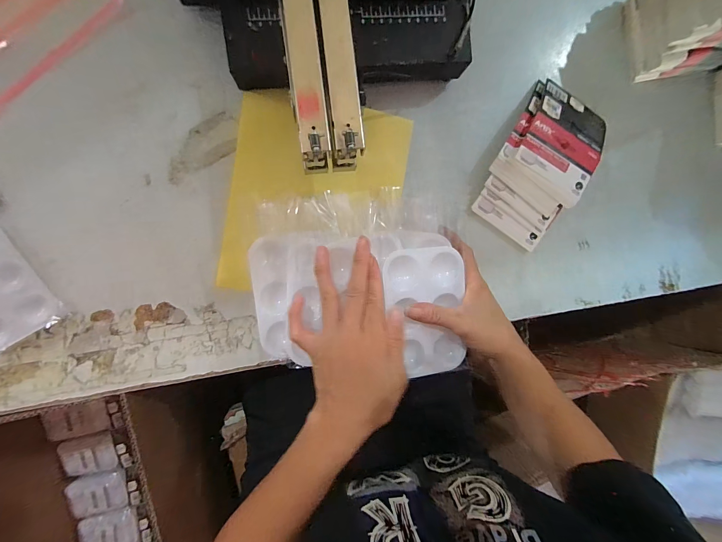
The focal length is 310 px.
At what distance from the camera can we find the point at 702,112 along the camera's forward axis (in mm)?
443

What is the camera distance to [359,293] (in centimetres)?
27.4

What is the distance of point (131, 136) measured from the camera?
33.5cm

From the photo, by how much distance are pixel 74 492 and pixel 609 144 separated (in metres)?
1.226

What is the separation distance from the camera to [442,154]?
0.395 metres

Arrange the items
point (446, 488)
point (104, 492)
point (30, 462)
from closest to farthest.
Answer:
point (446, 488)
point (30, 462)
point (104, 492)

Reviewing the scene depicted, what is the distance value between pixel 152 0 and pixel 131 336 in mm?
365

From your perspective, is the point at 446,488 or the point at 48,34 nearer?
the point at 446,488

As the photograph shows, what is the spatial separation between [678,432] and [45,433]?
151.6cm

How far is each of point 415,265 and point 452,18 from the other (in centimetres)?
27.4

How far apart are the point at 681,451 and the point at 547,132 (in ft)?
3.227

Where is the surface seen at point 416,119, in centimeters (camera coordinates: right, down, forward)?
(6.9, -18.8, 38.7)

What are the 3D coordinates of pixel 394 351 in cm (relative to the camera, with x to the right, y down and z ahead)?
(2.8, 6.7, 26.0)

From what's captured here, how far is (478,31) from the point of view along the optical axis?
0.388m

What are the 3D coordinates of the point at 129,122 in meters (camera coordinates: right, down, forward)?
(-0.248, -0.159, 0.334)

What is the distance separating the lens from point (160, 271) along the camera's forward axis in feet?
1.153

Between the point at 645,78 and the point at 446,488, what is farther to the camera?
the point at 645,78

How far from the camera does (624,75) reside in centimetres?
42.2

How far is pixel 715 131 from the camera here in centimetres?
44.5

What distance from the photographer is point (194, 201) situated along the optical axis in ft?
1.163

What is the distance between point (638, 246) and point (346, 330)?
447 millimetres

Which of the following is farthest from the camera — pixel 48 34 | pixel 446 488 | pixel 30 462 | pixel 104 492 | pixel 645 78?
pixel 104 492
